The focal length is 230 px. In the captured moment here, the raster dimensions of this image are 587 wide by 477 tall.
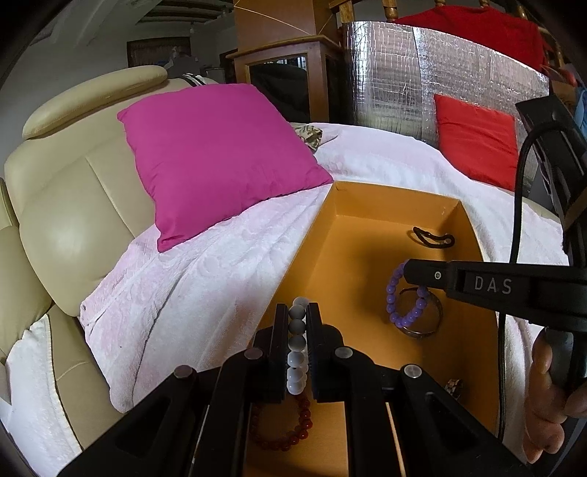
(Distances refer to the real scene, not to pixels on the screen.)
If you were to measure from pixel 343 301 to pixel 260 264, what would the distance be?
0.122 meters

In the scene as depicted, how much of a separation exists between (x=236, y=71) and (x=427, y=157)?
868 mm

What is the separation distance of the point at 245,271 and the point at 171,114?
1.150 ft

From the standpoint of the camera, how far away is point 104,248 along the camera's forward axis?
313 millimetres

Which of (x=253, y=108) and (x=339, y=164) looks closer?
(x=253, y=108)

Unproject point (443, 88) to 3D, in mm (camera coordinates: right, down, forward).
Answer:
(641, -700, 604)

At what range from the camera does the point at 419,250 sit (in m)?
0.274

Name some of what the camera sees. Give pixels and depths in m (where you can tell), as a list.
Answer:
- white-and-grey bead bracelet [296, 345]
- dark red bead bracelet [286, 431]
- metal bangle [422, 328]
- magenta cushion [217, 158]: 0.359 m
- cream leather sofa [66, 206]
- orange box [396, 196]: 0.299 m

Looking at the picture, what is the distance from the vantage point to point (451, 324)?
189mm

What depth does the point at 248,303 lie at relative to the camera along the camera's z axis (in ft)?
0.827

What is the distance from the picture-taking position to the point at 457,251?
24.7 centimetres

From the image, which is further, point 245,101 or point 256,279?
point 245,101

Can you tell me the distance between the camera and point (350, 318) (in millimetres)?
217

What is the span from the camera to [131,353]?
21.5 cm

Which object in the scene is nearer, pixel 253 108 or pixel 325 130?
pixel 253 108

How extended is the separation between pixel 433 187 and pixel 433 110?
0.596 metres

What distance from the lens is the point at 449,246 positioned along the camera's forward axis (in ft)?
0.861

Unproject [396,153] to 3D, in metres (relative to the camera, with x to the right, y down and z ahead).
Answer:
(0.276, -0.264, 0.518)
